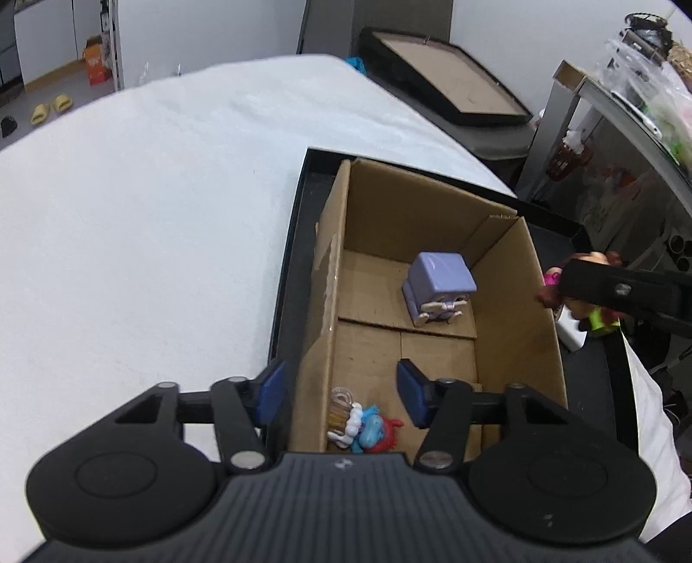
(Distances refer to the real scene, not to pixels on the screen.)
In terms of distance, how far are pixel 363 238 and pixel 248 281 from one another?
0.330 feet

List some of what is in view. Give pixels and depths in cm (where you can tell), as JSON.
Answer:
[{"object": "black tray", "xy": [289, 259]}, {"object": "cardboard box", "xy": [514, 298], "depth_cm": 22.4}]

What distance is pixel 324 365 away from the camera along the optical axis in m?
0.14

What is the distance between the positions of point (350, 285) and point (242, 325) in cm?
9.1

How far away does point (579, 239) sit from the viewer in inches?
14.74

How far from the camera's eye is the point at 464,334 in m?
0.26

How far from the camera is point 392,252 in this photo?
0.27m

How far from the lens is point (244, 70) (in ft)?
1.53

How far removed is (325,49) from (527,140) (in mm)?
1066

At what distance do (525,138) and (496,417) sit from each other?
0.80m

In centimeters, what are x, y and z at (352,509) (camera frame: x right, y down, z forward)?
(0.2, 3.8, 4.6)

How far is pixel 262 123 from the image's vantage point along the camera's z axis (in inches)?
15.07

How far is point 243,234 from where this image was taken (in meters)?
0.28

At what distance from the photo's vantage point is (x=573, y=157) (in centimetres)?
48.0

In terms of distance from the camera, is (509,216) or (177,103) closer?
(509,216)

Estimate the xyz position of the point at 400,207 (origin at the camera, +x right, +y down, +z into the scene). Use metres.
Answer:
(0.044, -0.061, 0.233)

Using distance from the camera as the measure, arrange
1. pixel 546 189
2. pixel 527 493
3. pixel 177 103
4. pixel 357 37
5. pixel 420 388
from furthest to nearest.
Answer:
1. pixel 546 189
2. pixel 357 37
3. pixel 177 103
4. pixel 420 388
5. pixel 527 493
